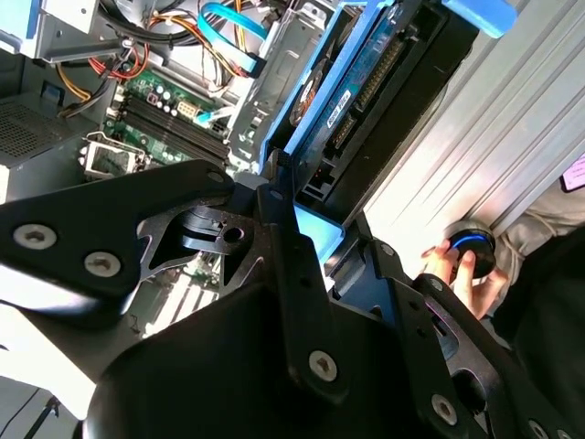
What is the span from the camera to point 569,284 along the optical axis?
63.5 centimetres

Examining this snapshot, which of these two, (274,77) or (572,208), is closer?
(274,77)

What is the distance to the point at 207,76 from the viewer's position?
0.413 m

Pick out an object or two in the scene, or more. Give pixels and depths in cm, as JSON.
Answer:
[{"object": "disk", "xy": [357, 96], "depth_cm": 11.8}]

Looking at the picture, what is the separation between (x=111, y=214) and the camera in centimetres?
7.8

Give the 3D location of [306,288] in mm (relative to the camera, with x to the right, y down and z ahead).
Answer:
(3, 16, 80)

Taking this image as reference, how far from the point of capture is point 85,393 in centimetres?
6.0

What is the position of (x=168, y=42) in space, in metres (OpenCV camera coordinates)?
(-0.118, -0.169, 0.347)

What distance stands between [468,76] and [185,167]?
39.6cm

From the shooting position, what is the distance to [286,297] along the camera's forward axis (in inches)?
2.94

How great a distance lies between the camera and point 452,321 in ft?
0.342

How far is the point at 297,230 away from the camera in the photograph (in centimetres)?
10.3

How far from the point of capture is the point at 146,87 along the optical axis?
1.353 feet

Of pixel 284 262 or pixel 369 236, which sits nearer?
pixel 284 262

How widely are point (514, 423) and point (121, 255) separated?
0.090 meters

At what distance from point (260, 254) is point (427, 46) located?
79 mm

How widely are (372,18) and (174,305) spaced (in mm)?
452

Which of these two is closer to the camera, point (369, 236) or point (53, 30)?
point (369, 236)
